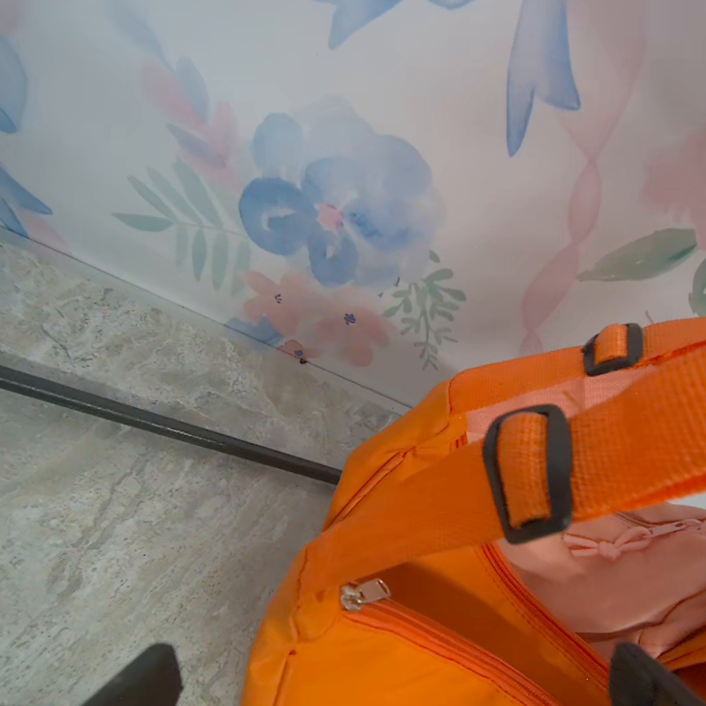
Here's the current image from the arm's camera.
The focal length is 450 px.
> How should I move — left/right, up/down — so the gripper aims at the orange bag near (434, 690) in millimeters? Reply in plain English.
18 millimetres to the right and 117 millimetres down in the gripper's frame.
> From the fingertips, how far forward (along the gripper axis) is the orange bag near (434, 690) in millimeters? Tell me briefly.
About 69 millimetres along the axis.
